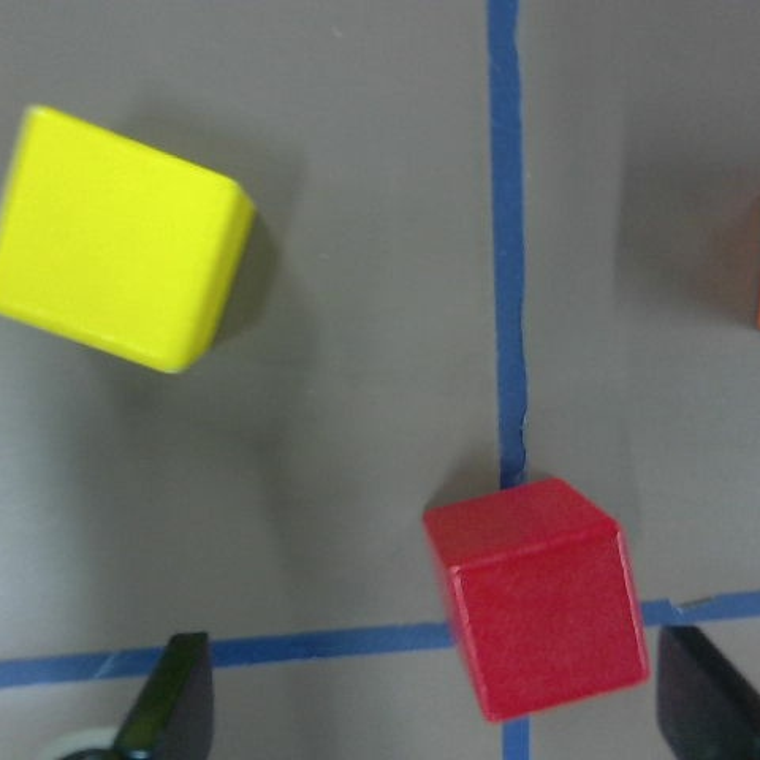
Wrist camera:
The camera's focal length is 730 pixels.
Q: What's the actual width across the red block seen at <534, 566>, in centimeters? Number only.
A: 4.9
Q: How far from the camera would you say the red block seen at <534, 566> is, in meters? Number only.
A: 0.195
